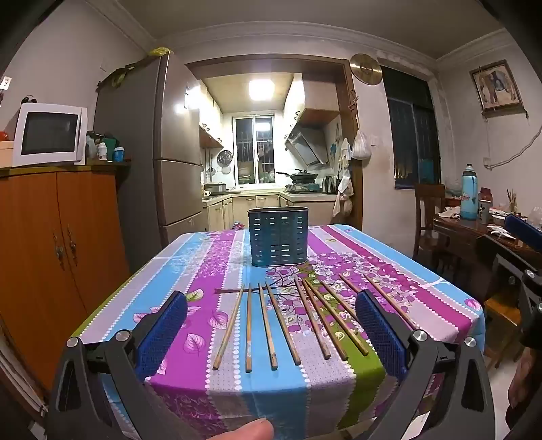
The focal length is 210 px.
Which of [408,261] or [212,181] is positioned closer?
[408,261]

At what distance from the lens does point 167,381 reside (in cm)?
17.8

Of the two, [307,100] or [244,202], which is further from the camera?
[244,202]

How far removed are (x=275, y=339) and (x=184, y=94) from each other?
55.49 inches

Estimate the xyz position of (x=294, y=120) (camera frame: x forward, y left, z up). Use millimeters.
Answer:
(2307, -294, 1354)

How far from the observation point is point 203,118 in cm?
217.2

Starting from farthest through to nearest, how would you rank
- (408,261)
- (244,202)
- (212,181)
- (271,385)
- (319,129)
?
(212,181) > (244,202) > (319,129) > (408,261) > (271,385)

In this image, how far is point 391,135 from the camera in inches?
60.57

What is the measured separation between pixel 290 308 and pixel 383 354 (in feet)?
0.924

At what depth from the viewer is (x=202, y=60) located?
1320mm

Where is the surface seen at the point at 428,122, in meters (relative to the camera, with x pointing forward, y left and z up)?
(1.603, -1.780, 1.221)

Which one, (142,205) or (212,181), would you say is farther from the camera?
(212,181)

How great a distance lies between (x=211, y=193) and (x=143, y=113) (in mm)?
2282

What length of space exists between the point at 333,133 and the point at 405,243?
1399 mm

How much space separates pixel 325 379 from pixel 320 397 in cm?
2.6

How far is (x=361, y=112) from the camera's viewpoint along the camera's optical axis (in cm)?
148.0

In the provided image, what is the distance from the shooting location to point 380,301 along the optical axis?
0.330 metres

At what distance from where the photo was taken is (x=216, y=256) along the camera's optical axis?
0.601 metres

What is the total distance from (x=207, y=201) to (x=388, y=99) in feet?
6.871

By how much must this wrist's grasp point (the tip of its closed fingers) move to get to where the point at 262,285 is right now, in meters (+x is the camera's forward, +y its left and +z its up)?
(0.299, 0.016, -0.080)

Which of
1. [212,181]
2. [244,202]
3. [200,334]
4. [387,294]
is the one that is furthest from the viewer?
[212,181]

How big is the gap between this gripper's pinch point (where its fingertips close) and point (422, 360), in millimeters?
99

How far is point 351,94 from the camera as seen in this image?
1436 mm

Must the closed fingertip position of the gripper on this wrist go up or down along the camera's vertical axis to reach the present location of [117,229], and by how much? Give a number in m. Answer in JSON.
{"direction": "up", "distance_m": 0.042}

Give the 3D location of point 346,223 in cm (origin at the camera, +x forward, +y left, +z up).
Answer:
(191.1, -72.5, 7.1)

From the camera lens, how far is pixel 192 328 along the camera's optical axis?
287 millimetres

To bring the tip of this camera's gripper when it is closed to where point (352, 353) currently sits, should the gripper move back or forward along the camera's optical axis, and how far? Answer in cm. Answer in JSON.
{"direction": "forward", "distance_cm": 9.2}
